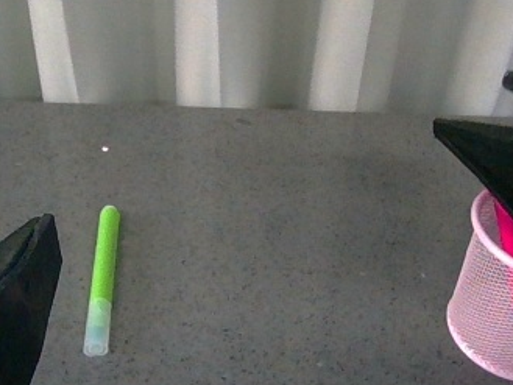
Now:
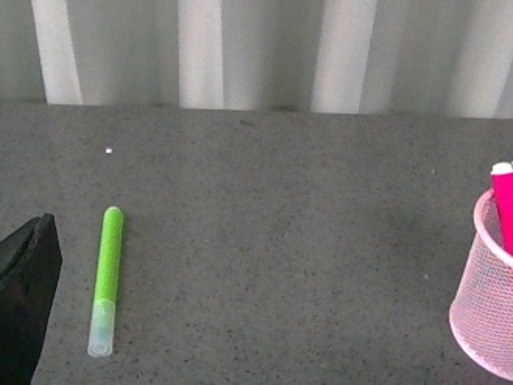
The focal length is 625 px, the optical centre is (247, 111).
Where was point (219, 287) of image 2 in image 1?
[215, 286]
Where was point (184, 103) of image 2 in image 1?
[181, 101]
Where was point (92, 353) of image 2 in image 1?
[88, 352]
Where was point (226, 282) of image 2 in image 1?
[223, 281]
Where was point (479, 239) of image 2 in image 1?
[476, 237]
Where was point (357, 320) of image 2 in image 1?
[354, 319]
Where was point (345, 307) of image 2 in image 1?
[342, 306]
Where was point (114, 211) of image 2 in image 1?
[110, 209]
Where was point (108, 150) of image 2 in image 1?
[104, 148]
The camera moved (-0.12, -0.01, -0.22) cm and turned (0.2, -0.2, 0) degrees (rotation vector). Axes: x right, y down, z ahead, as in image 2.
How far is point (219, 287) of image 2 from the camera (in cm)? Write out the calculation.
Same point in image 1: (215, 286)
Lens distortion: small
Without the rotation = (215, 286) rotated by (-0.2, 0.2, 0) degrees = (217, 288)
Shift in x = 217 - 219 = -2 px, too small to triangulate
Depth by eye: about 45.5 cm
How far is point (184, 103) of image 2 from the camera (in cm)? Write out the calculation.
Same point in image 1: (181, 101)
Lens distortion: small
Without the rotation = (181, 101) rotated by (-0.2, 0.2, 0) degrees = (183, 103)
Shift in x = 183 - 184 = -1 px, too small to triangulate
Depth by eye: about 68.3 cm
